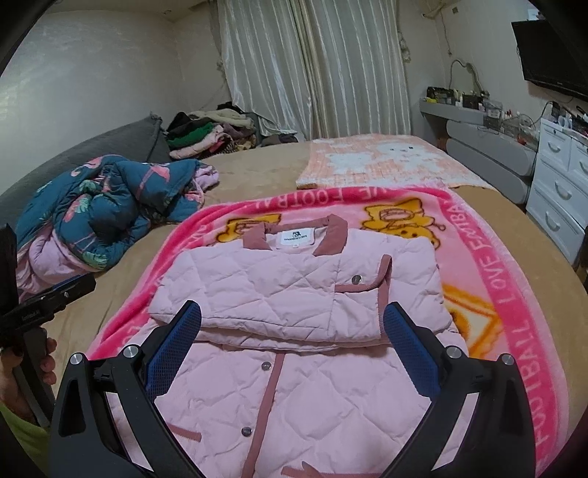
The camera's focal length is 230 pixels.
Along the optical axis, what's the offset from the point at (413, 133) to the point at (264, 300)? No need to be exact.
-197 centimetres

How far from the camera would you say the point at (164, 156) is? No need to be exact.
177 centimetres

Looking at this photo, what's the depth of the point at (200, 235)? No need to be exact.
65 centimetres

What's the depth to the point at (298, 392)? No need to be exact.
23 centimetres

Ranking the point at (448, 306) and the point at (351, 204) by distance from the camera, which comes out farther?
the point at (351, 204)

